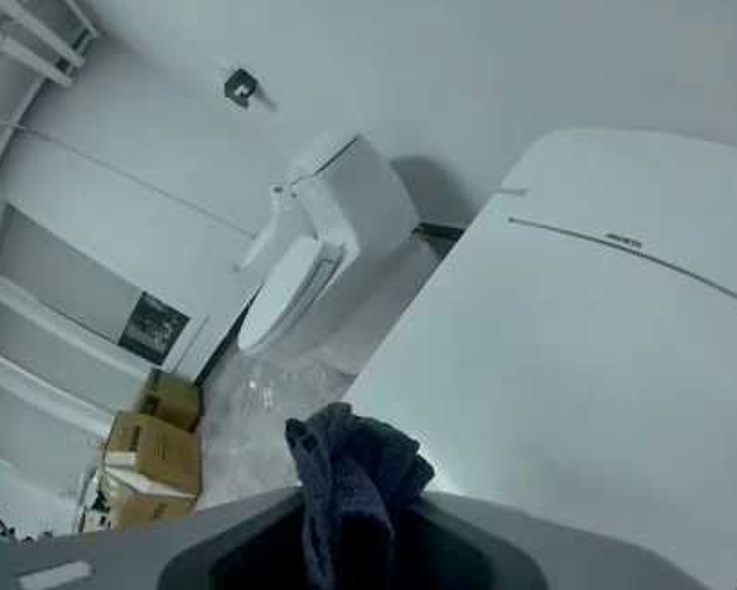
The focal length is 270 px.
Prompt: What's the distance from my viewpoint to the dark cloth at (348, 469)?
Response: 0.08 meters

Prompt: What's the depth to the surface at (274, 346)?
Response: 0.78 meters

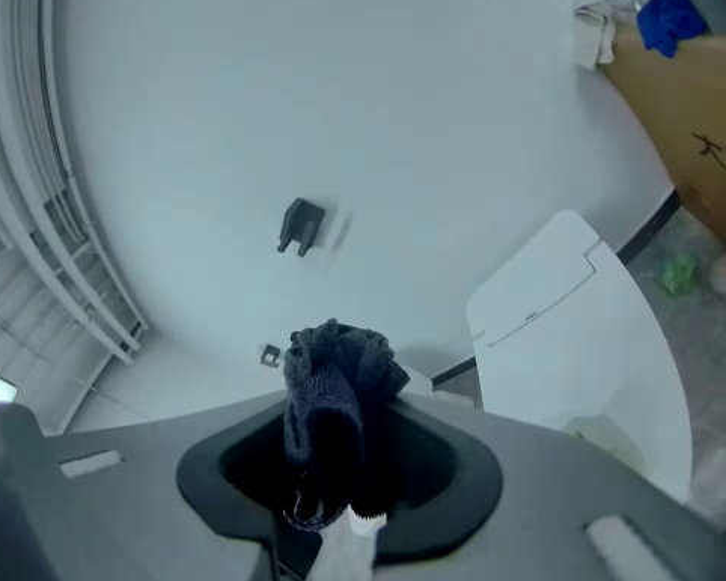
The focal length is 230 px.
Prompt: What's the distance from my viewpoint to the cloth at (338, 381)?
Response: 0.09 meters

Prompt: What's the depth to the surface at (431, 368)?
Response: 1.29 meters

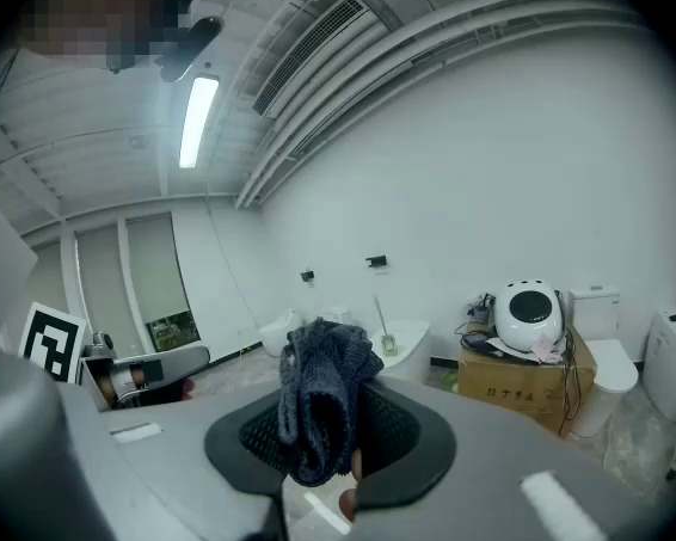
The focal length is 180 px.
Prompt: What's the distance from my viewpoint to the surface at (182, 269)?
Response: 2.26 meters

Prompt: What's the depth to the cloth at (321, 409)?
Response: 0.07 meters

